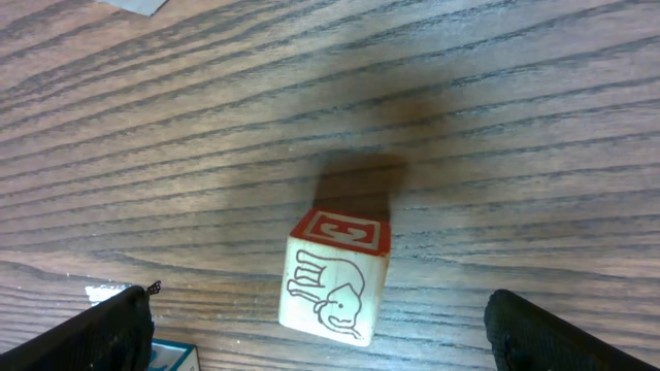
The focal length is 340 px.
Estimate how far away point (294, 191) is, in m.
0.125
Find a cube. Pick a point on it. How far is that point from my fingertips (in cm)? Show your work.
Where the fingertips would meet: at (326, 307), depth ≈ 9.5 cm
Cube: at (337, 243), depth ≈ 9.7 cm
Forward = object depth - fingertip depth = 9.7 - 9.5 = 0.2 cm
Right of the fingertips ≈ 0.3 cm
Down from the fingertips ≈ -1.8 cm
Distance = sqrt(forward^2 + right^2 + down^2) = sqrt(0.2^2 + 0.3^2 + (-1.8)^2) = 1.8 cm
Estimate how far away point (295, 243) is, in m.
0.097
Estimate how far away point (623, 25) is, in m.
0.091
